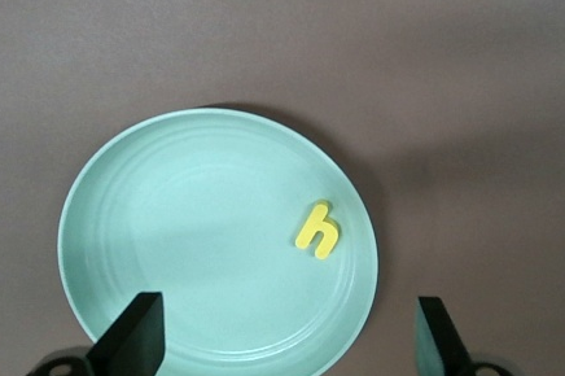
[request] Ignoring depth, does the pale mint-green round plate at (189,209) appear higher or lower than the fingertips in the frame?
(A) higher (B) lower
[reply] A
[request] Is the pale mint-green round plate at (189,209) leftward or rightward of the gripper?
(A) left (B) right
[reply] A
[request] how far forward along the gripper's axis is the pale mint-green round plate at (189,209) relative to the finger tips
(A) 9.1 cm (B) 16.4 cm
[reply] B
